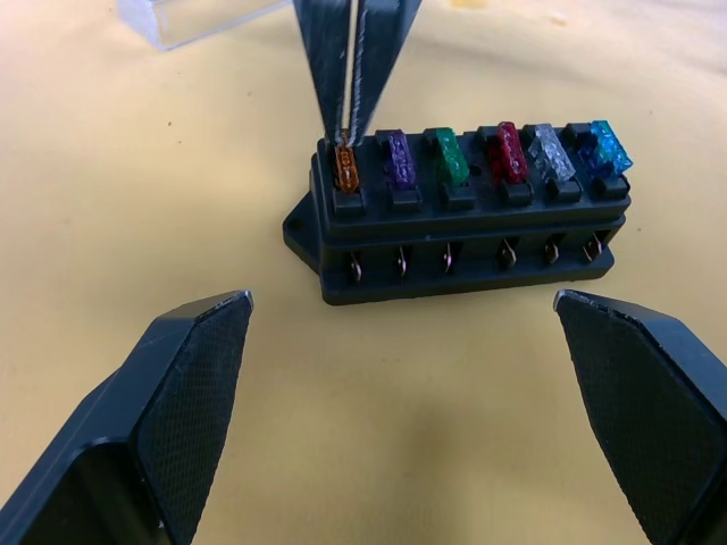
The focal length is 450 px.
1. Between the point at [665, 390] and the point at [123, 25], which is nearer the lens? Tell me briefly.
The point at [665, 390], it seems.
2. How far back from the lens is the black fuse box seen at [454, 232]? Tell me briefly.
About 125 mm from the camera.
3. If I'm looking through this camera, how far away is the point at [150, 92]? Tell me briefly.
Roughly 187 mm from the viewpoint.
